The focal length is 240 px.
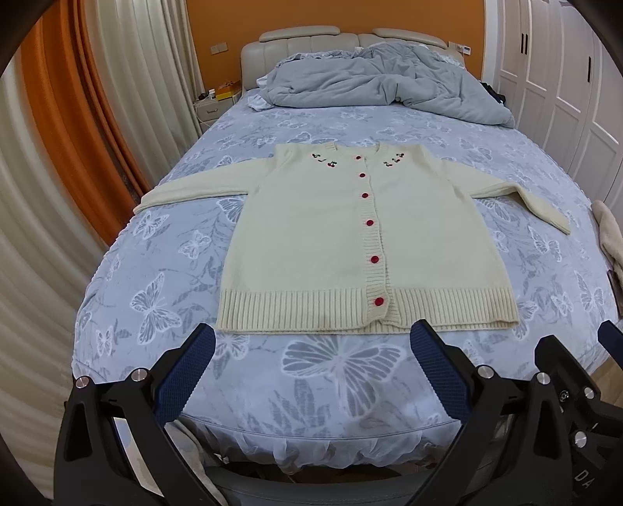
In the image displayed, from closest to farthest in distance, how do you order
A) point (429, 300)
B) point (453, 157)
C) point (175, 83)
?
1. point (429, 300)
2. point (453, 157)
3. point (175, 83)

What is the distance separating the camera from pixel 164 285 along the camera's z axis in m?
0.388

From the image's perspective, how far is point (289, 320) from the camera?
0.323m

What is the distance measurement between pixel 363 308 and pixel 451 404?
0.256 metres

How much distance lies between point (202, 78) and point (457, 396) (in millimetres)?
2662

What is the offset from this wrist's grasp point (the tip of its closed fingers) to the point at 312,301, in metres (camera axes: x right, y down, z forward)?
(0.003, 0.033, 0.208)

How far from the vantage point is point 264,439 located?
242 millimetres

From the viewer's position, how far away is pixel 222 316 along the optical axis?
12.92 inches

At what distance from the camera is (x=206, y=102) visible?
1603 mm

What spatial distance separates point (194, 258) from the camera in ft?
1.386

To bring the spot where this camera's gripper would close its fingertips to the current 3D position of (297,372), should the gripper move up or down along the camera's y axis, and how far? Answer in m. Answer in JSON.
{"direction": "down", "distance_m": 0.118}

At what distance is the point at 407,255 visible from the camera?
37.3 cm

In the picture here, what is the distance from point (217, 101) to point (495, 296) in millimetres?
2122

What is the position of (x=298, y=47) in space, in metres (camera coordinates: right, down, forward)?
(-0.092, -1.550, 1.311)

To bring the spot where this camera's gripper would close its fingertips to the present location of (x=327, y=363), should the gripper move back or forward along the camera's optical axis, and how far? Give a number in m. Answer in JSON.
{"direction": "forward", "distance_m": 0.157}

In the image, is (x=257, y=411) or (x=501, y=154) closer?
(x=257, y=411)

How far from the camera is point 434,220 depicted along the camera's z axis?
42.3 cm

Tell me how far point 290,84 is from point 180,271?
1.099m

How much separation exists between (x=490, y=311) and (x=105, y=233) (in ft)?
5.069

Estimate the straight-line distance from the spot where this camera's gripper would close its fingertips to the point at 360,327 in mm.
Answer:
195

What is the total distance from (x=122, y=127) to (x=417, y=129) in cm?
151.7

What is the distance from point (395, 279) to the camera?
0.347 meters

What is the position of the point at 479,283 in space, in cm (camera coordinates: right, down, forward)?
(28.1, 4.9, 32.6)

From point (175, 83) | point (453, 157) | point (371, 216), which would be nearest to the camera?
point (371, 216)

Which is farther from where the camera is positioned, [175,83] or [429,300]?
[175,83]

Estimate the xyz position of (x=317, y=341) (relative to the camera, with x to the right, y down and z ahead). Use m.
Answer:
(0.009, 0.118, 0.308)

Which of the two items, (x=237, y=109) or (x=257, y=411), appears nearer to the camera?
(x=257, y=411)
